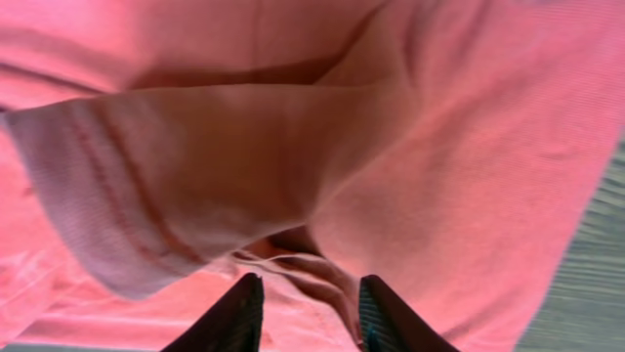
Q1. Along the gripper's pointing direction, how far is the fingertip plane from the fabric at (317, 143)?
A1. 5.4 cm

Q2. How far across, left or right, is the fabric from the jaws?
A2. right by 0.3 cm

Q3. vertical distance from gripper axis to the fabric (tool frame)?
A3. up by 2.8 cm

